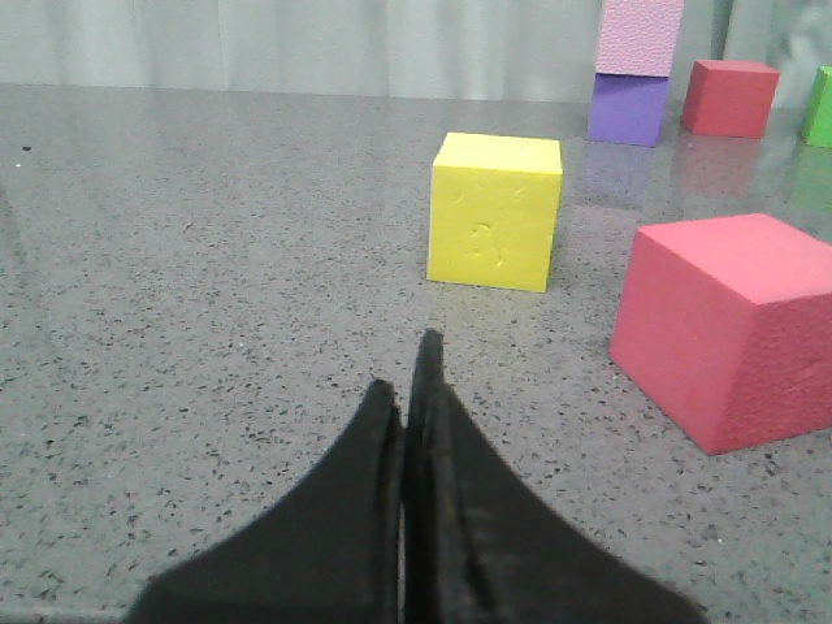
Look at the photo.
Query: Turning the picture a quarter turn clockwise, is the yellow cube at (495, 195) then below or above the pink cube at (723, 334)?
Result: above
Query: Were both items moved onto the same ray from the camera without changing their distances, which would be the occluder, the pink cube at (723, 334) or the yellow cube at (495, 195)?
Result: the pink cube
Query: After releasing the pink cube at (723, 334), which way in the camera image should the wrist move to get to the yellow cube at (495, 195), left or right?
Result: left
Query: Were the two exactly the same model, which would appear tinier in this gripper's view, the red cube at (729, 98) or the yellow cube at (495, 195)?
Result: the red cube
Query: A laser rangefinder at the camera fires one pulse that strikes both the red cube at (729, 98) and the pink cube at (723, 334). Does the reflection off the red cube at (729, 98) come back earlier?
Result: no
Query: Hit the red cube at (729, 98) sideways toward the farthest side edge of the frame. Which way is that, right or left?
Result: left
